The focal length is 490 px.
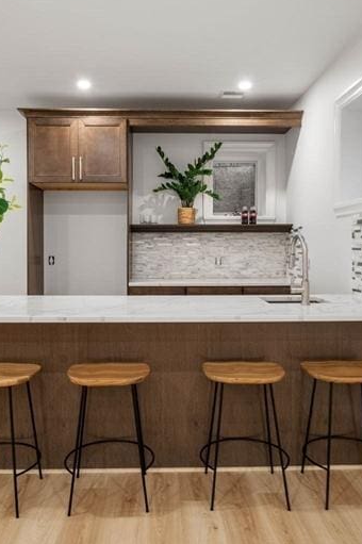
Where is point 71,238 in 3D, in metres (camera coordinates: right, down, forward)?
(-1.13, -0.34, 5.03)

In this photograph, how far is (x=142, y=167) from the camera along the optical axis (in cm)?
500

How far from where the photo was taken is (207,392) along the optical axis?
265 centimetres

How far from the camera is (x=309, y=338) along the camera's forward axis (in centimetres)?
267

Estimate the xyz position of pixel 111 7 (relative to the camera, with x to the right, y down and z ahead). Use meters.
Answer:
(-0.42, -1.58, 2.85)

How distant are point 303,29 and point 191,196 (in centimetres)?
194

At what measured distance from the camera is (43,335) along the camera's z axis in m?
2.60

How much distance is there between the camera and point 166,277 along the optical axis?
196 inches

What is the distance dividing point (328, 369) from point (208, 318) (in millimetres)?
657

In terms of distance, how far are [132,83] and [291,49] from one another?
1.38 metres

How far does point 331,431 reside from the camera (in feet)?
8.83

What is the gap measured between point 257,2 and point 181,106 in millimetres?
1952

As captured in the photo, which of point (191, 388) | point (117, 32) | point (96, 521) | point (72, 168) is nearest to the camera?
point (96, 521)

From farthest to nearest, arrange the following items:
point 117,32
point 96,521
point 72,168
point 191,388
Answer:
point 72,168 → point 117,32 → point 191,388 → point 96,521

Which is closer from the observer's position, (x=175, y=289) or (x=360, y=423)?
(x=360, y=423)

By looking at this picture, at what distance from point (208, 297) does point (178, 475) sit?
101 centimetres

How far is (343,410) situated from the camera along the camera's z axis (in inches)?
106

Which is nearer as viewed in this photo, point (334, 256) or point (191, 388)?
point (191, 388)

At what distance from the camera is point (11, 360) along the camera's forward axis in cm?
260

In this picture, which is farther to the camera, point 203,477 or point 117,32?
point 117,32

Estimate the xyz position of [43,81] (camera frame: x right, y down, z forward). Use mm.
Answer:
(-1185, -1638, 4113)

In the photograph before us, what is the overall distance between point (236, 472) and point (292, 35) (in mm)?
2772

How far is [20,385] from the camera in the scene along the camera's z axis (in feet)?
8.59
